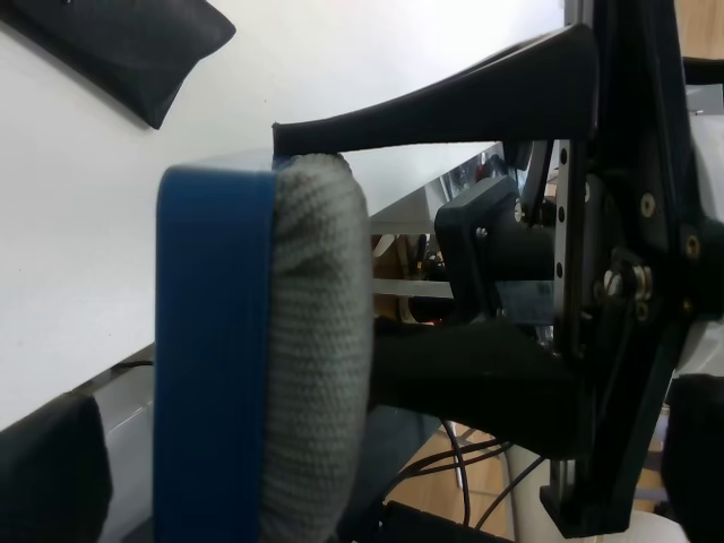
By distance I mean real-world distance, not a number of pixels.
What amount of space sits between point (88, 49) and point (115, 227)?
9.2 cm

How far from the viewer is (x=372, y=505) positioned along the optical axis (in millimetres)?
528

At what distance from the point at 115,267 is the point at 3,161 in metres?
0.077

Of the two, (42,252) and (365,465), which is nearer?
(42,252)

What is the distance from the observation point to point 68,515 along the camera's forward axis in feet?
0.348

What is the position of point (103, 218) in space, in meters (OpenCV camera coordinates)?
(-0.140, -0.029, 0.370)

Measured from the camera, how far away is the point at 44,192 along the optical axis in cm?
34.5

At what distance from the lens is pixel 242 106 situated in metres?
0.444

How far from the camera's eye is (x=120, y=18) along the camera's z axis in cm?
34.1

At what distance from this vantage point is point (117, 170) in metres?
0.375

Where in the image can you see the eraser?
[306,339]

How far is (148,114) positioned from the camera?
37.8cm

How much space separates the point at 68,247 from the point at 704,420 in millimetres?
323

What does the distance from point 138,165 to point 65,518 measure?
30.8 centimetres

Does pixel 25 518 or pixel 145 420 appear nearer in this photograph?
pixel 25 518

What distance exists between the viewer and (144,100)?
0.370m

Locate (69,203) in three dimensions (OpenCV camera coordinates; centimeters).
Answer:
(-15.1, -3.6, 35.5)

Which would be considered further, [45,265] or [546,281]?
[546,281]
